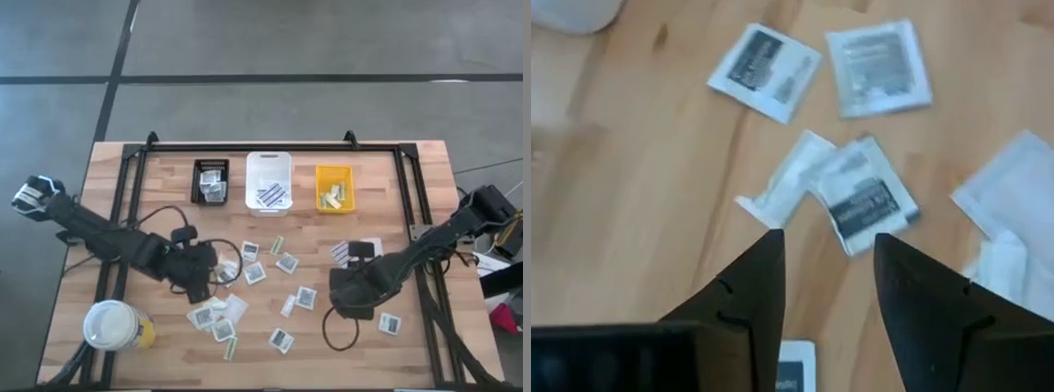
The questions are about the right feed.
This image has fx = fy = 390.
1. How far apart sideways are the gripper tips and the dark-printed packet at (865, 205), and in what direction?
I need to move sideways to line up with the dark-printed packet at (865, 205), and the move is 28 mm to the right.
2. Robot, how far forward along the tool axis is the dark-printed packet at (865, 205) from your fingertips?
For the fingertips to be even with the dark-printed packet at (865, 205), the arm must advance 104 mm.
